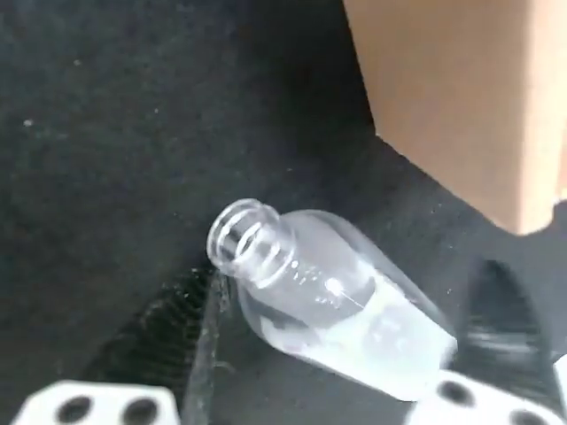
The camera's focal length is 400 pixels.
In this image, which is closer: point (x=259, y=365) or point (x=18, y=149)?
point (x=18, y=149)

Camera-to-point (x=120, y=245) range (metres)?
0.107 m

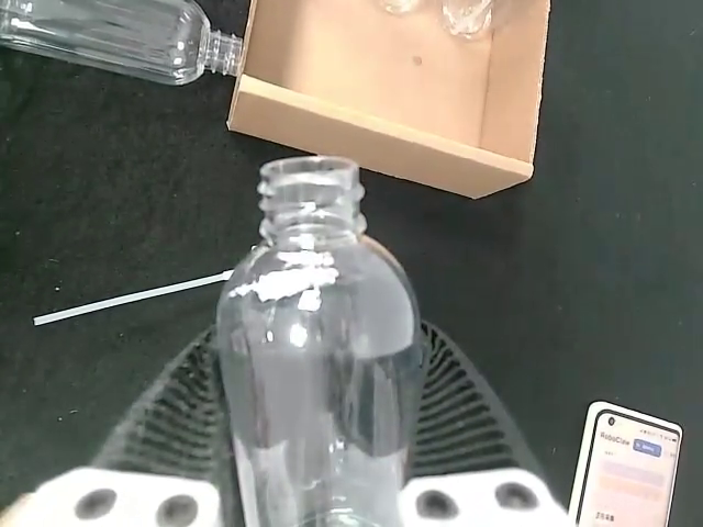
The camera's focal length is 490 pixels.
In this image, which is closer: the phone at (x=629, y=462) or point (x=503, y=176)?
point (x=503, y=176)

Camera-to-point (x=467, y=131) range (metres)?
0.295 m

